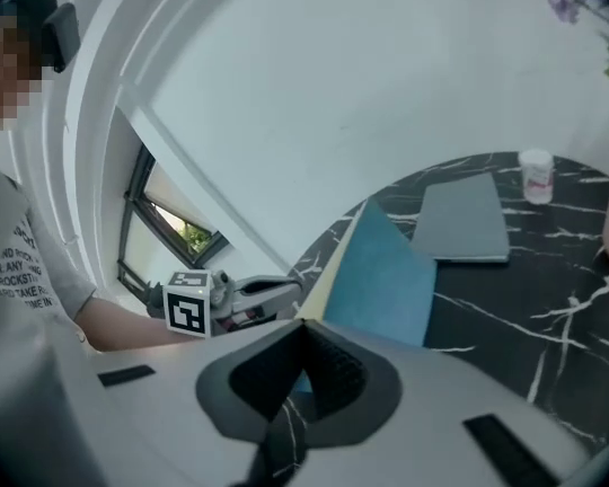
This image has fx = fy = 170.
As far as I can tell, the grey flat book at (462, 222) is 22.0 cm from the camera.
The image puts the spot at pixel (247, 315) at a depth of 21.8 cm.
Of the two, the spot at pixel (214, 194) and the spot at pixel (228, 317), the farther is the spot at pixel (214, 194).
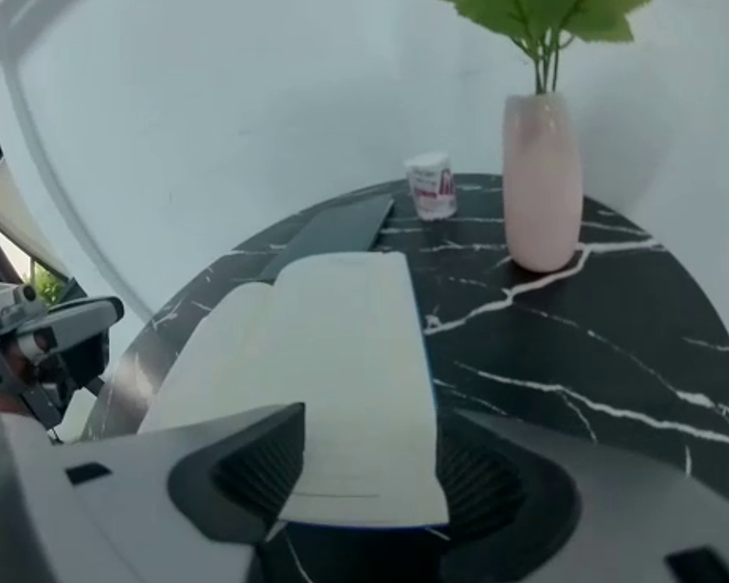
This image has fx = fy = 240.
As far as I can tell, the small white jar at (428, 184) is 25.9 cm from the camera.
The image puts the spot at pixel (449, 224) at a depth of 27.0 cm.
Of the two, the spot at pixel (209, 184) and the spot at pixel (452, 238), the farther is the spot at pixel (209, 184).
